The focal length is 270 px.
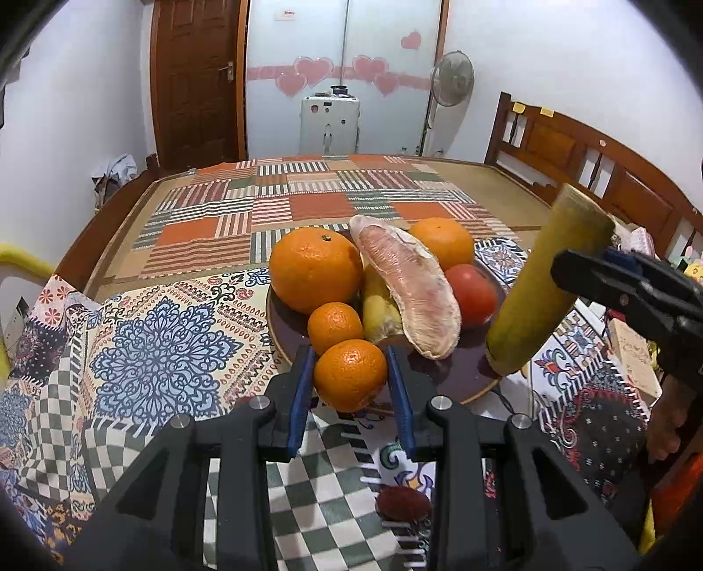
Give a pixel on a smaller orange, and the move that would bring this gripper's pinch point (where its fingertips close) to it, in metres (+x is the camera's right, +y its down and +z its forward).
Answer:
(335, 327), offset (-0.009, -0.009, 0.022)

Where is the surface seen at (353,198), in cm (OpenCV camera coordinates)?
(0.4, -26.6, 82.0)

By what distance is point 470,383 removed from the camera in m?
0.151

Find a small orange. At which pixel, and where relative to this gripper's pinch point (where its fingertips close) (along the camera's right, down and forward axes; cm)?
(349, 374), offset (-0.1, 0.1, -2.8)

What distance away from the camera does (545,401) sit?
156 mm

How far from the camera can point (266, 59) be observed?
132.0 centimetres

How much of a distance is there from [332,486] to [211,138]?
8.825ft

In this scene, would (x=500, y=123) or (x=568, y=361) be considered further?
(x=500, y=123)

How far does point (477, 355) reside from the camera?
0.570 ft

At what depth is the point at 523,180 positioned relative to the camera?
4.103 feet

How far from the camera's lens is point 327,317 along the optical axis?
0.155m

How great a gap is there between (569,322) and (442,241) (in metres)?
0.181

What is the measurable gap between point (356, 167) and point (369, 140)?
1.102m

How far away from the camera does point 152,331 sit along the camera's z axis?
184 millimetres

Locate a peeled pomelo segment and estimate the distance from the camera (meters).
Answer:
[409,286], 0.162 meters

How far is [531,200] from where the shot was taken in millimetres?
1103

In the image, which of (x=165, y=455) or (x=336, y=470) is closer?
(x=165, y=455)

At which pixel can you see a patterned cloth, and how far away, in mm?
(163, 352), 172 mm

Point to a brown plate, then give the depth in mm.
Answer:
(466, 378), 157 mm

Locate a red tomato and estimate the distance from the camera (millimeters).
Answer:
(472, 294), 171 millimeters

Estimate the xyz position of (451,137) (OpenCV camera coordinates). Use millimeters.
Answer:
(782, -1143, 1799)

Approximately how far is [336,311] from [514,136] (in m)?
1.692

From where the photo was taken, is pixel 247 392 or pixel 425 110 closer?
pixel 247 392
